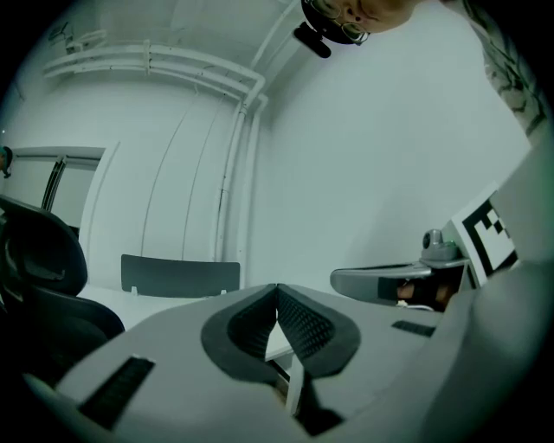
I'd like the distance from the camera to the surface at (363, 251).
49.8 centimeters
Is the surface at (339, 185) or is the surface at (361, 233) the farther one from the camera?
the surface at (339, 185)
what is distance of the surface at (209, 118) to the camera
104.9 centimeters
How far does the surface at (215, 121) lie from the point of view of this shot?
107.8 centimeters
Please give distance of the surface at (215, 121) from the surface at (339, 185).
136.5 centimeters
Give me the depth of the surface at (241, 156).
119.8 centimeters
